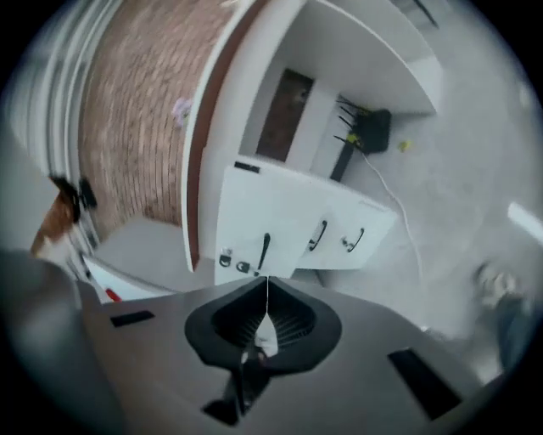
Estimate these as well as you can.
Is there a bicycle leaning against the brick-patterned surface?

No, there is no bicycle there.

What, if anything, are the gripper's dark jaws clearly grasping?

The gripper does not appear to be clearly grasping any object.

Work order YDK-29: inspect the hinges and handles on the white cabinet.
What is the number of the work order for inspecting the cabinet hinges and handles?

The work order number is YDK-29.

Find which of the point at <169, 233> and the point at <357, 122> lies farther from the camera.

the point at <169, 233>

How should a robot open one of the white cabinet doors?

Grip the dark handle and pull gently.

the depth at the black router located at <372, 129>?

0.561 m

